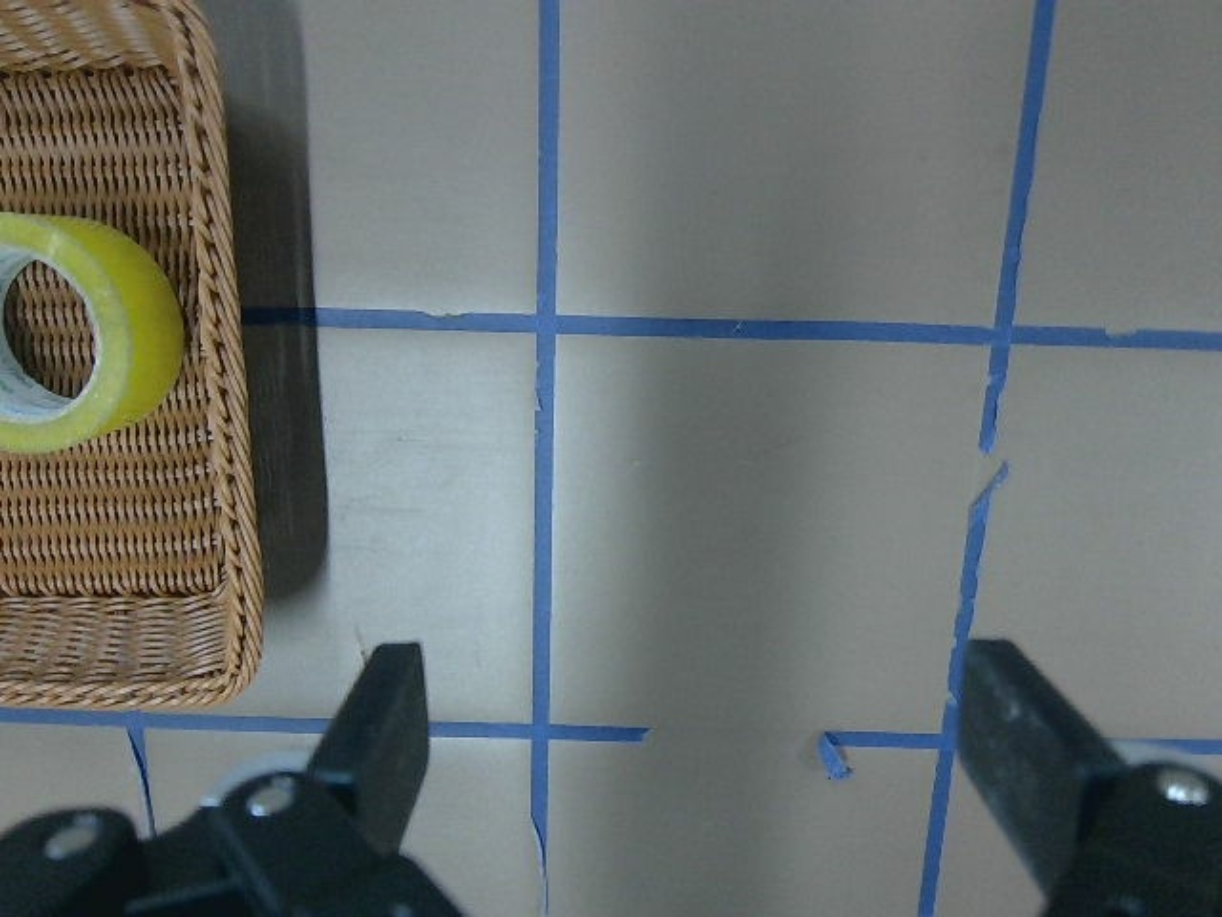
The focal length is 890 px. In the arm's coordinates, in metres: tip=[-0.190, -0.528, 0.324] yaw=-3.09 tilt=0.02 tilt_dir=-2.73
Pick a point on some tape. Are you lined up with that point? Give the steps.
Tape: pixel (125, 291)
Going straight down, the gripper lands at: (652, 409)
Error right in the image ≈ -0.241 m
Error up in the image ≈ 0.065 m
Image right, in the arm's axes = (cos(yaw), sin(yaw)) = (cos(-3.09), sin(-3.09)) = (-0.999, -0.052)
Image up, in the arm's axes = (-sin(yaw), cos(yaw)) = (0.052, -0.999)
Move = error right × image right + error up × image up = -0.241 × (-0.999, -0.052) + 0.065 × (0.052, -0.999) = (0.244, -0.052) m
Target = tip + move = (-0.190, -0.528) + (0.244, -0.052) = (0.054, -0.580) m
Length of the move = √(0.244² + (-0.052)²) = 0.249 m
Lined up (within 0.02 m)? 0.249 ≥ 0.02, so no
